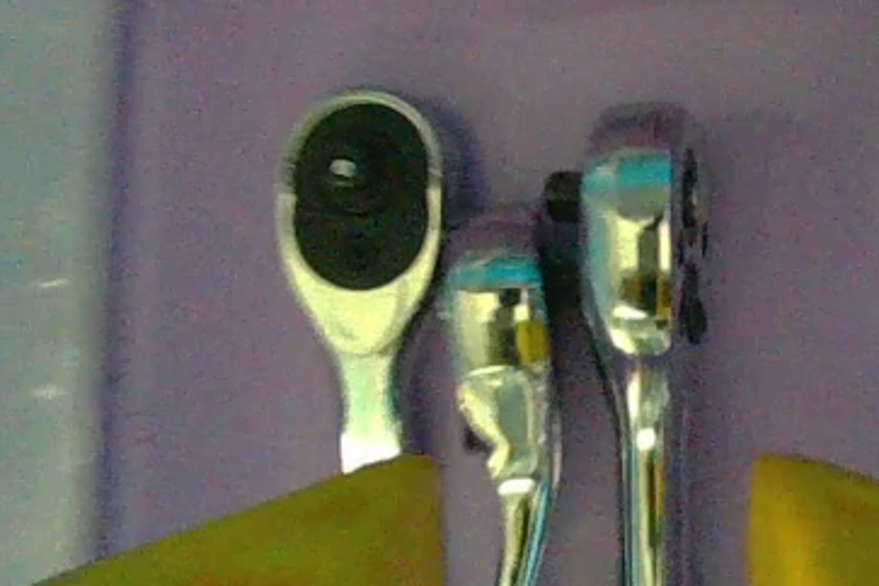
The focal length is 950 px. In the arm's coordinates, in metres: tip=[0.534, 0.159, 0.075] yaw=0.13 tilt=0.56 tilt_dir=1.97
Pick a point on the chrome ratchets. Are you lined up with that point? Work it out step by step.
Chrome ratchets: at (638, 289)
Spot straight below the gripper: (641, 422)
Gap right in the image ≈ 0.000 m
Gap up in the image ≈ 0.019 m
Image right, in the arm's axes = (cos(yaw), sin(yaw)) = (cos(0.13), sin(0.13)) = (0.992, 0.130)
Image up, in the arm's axes = (-sin(yaw), cos(yaw)) = (-0.130, 0.992)
Move = gap right * image right + gap up * image up = 0.000 * (0.992, 0.130) + 0.019 * (-0.130, 0.992) = (-0.002, 0.019) m
New position = tip + move = (0.534, 0.159) + (-0.002, 0.019) = (0.532, 0.178) m
Length of the move = sqrt((-0.002)^2 + 0.019^2) = 0.019 m
Lined up (within 0.02 m)? 0.019 < 0.02, so yes
